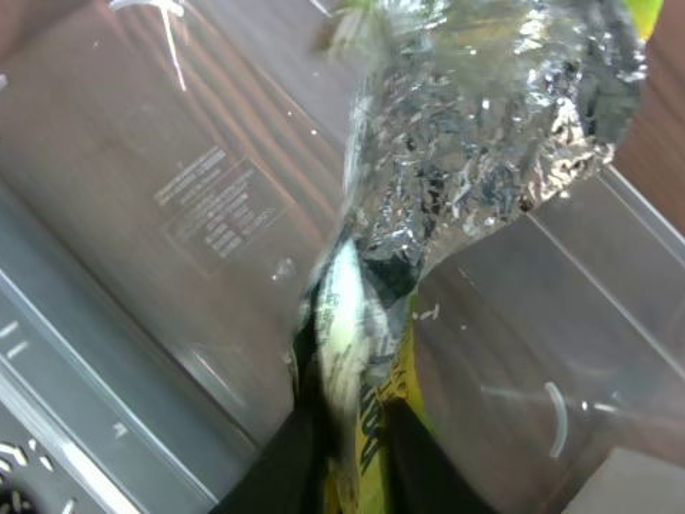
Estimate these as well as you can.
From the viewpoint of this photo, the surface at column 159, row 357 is 18.3 cm away.
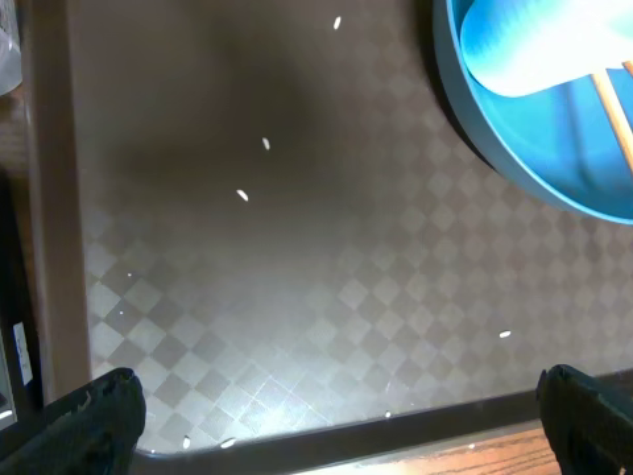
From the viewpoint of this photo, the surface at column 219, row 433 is 20.0 cm away.
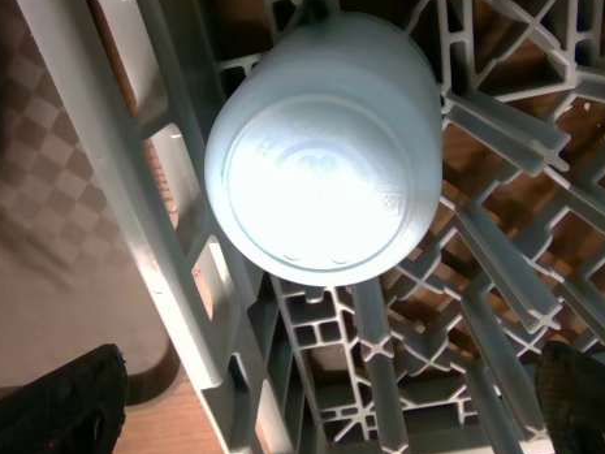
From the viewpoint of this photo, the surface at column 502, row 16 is 16.3 cm away.
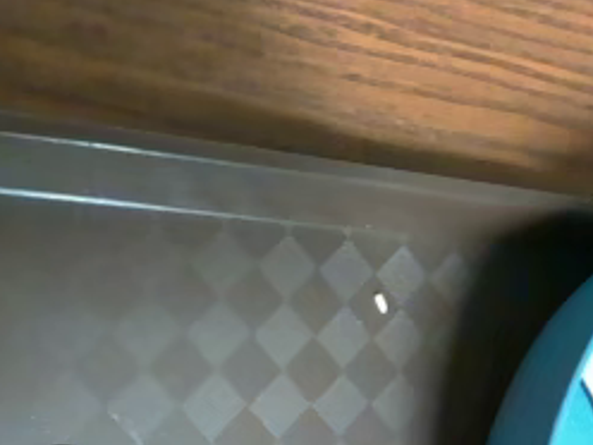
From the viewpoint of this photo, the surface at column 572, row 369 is 18.1 cm away.
